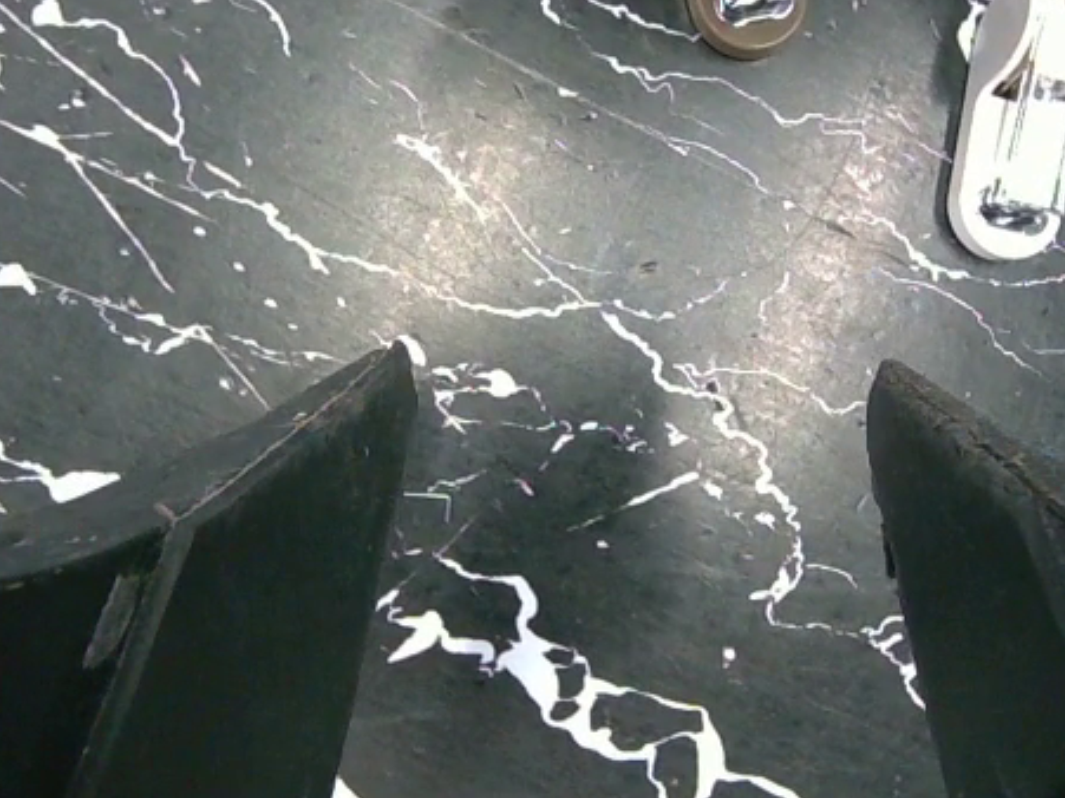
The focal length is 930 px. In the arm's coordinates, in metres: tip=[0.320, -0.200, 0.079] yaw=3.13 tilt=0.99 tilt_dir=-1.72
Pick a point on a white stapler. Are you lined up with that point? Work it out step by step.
White stapler: pixel (1063, 74)
Going straight down, the gripper lands at: (584, 378)
Offset right in the image ≈ 0.110 m
Offset up in the image ≈ 0.071 m
Image right, in the arm's axes = (cos(yaw), sin(yaw)) = (cos(3.13), sin(3.13)) = (-1.000, 0.012)
Image up, in the arm's axes = (-sin(yaw), cos(yaw)) = (-0.012, -1.000)
Move = offset right * image right + offset up * image up = 0.110 * (-1.000, 0.012) + 0.071 * (-0.012, -1.000) = (-0.111, -0.070) m
Goal = tip + move = (0.320, -0.200) + (-0.111, -0.070) = (0.209, -0.270) m
Length of the move = sqrt((-0.111)^2 + (-0.070)^2) = 0.131 m
Lined up (within 0.02 m)? 0.131 >= 0.02, so no
